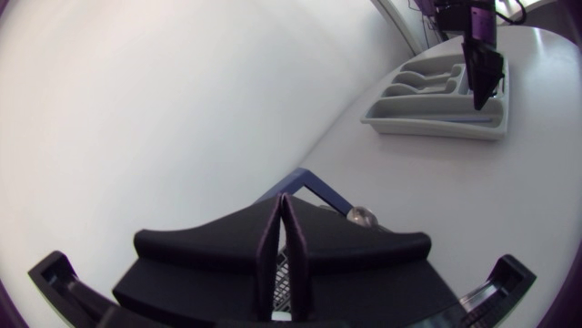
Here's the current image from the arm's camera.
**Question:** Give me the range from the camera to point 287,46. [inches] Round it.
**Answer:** 27in from the camera.

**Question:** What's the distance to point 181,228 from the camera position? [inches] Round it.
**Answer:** Depth: 22in.

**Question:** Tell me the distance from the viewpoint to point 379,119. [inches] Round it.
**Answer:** Depth: 17in.

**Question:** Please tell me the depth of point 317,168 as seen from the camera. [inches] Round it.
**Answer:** It's about 23in away.

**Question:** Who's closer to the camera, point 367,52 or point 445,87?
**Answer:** The nearer one is point 445,87.

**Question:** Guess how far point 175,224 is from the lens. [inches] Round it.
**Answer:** Estimated at 22in.

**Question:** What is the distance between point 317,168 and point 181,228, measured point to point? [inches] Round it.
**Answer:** They're about 19in apart.

